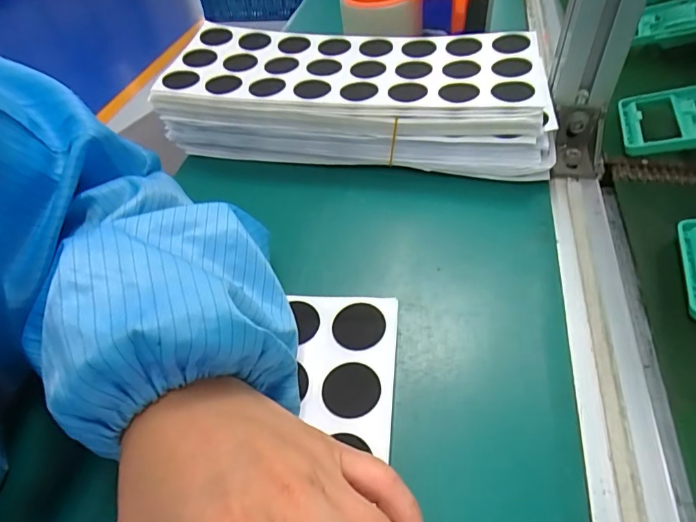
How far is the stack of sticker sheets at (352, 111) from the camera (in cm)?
39.9
